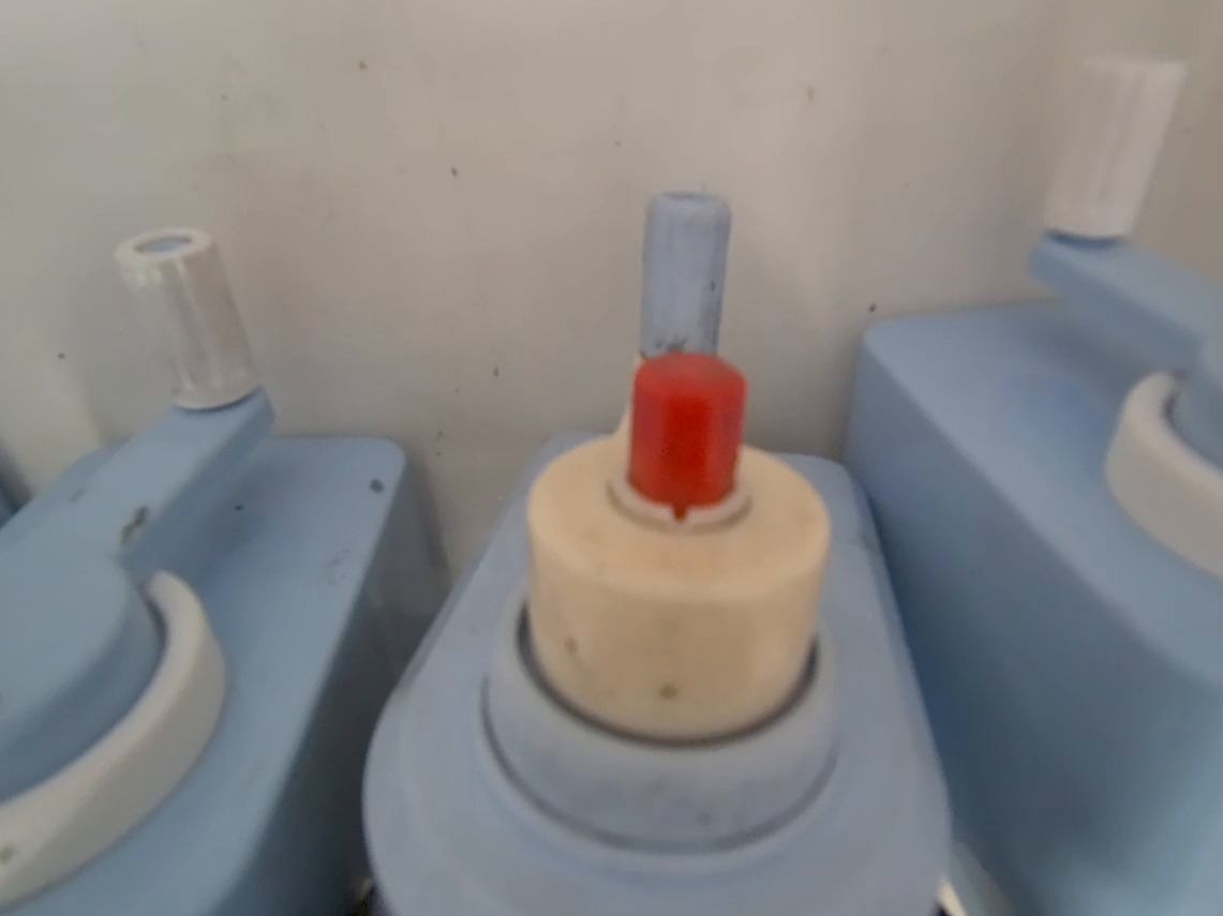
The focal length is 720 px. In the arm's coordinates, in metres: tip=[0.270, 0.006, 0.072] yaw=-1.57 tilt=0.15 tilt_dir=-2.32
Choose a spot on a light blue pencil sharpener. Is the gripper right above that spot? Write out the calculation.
Light blue pencil sharpener: at (20, 880)
Where the gripper would land: (609, 594)
Gap right in the picture ~ -0.055 m
Gap up in the picture ~ 0.036 m (as if seen from straight overhead; perspective puts the point's pixel below the landing spot)
Picture right, in the arm's axes = (cos(yaw), sin(yaw)) = (cos(-1.57), sin(-1.57)) = (0.001, -1.000)
Picture up, in the arm's axes = (-sin(yaw), cos(yaw)) = (1.000, 0.001)
Move = gap right * picture right + gap up * picture up = -0.055 * (0.001, -1.000) + 0.036 * (1.000, 0.001) = (0.036, 0.055) m
New position = tip + move = (0.270, 0.006) + (0.036, 0.055) = (0.306, 0.061) m
Distance to move = sqrt(0.036**2 + 0.055**2) = 0.066 m
Lined up (within 0.02 m)? 0.066 >= 0.02, so no
